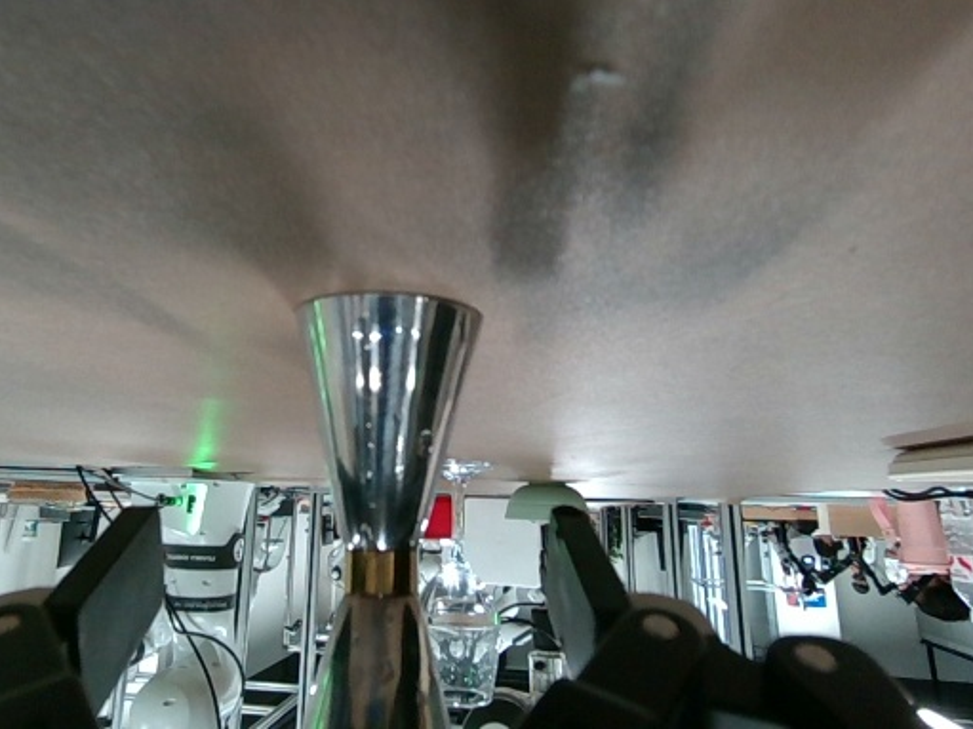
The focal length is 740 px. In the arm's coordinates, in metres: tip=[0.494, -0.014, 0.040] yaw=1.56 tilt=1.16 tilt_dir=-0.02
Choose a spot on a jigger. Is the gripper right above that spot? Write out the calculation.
Jigger: at (391, 353)
Spot straight below the gripper: (360, 335)
Error right in the picture: about 0.009 m
Error up in the picture: about 0.032 m (as if seen from straight overhead; perspective puts the point's pixel below the landing spot)
Picture right, in the arm's axes = (cos(yaw), sin(yaw)) = (cos(1.56), sin(1.56)) = (0.011, 1.000)
Picture up, in the arm's axes = (-sin(yaw), cos(yaw)) = (-1.000, 0.011)
Move = error right * picture right + error up * picture up = 0.009 * (0.011, 1.000) + 0.032 * (-1.000, 0.011) = (-0.032, 0.009) m
Target = tip + move = (0.494, -0.014) + (-0.032, 0.009) = (0.462, -0.005) m
Distance to move = sqrt((-0.032)^2 + 0.009^2) = 0.033 m
Lined up (within 0.02 m)? 0.033 >= 0.02, so no
